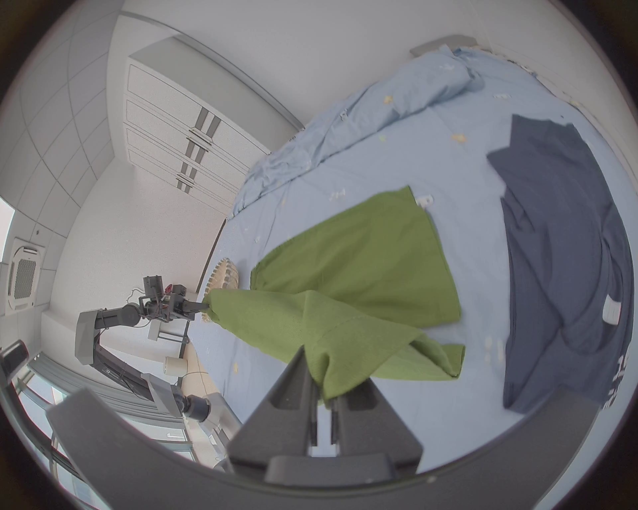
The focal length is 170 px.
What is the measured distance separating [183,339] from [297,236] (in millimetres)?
3806

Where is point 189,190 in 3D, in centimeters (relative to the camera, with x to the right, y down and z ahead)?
(-171.1, -86.5, 187.9)

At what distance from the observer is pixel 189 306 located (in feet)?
1.237

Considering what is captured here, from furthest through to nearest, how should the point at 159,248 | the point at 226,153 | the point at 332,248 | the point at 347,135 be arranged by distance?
the point at 159,248 → the point at 226,153 → the point at 347,135 → the point at 332,248

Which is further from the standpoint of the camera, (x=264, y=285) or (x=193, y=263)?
(x=193, y=263)

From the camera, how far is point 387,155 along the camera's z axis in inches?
15.05

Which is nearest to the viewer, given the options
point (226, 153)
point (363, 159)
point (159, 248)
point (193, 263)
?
point (363, 159)

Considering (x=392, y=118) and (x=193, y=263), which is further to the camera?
(x=193, y=263)

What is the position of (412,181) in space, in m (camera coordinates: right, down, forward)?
(0.192, -0.152, 0.307)

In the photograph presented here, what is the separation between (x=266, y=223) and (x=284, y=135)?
1.138m

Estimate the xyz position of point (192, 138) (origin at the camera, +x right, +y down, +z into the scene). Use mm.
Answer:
(-1099, -1025, 1112)

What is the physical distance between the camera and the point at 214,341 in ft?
2.044

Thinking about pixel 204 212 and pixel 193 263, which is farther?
pixel 193 263

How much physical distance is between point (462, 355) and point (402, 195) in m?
0.280

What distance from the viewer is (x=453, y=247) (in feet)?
0.708

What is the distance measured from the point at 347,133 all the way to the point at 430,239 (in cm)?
47.7

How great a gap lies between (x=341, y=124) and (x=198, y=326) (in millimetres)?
1248

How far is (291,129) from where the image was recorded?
4.581 feet

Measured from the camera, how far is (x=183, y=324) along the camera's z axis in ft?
8.951

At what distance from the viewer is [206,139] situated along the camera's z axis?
3.705 feet

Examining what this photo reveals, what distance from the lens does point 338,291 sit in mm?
303

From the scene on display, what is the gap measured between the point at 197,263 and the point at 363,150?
3.304 metres

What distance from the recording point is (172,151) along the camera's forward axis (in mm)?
1248
